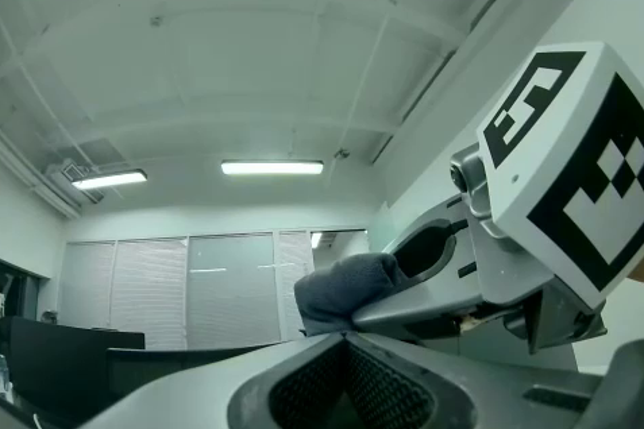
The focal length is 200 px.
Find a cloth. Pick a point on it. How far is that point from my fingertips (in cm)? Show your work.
Where the fingertips would meet: pixel (353, 326), depth ≈ 11.0 cm
Cloth: pixel (351, 289), depth ≈ 13.5 cm
Forward = object depth - fingertip depth = 13.5 - 11.0 = 2.5 cm
Right of the fingertips ≈ 0.0 cm
Down from the fingertips ≈ -1.5 cm
Total distance = sqrt(forward^2 + right^2 + down^2) = sqrt(2.5^2 + 0.0^2 + (-1.5)^2) = 2.9 cm
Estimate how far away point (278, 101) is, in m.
2.229
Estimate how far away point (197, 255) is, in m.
2.339
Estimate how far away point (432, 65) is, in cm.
194.3
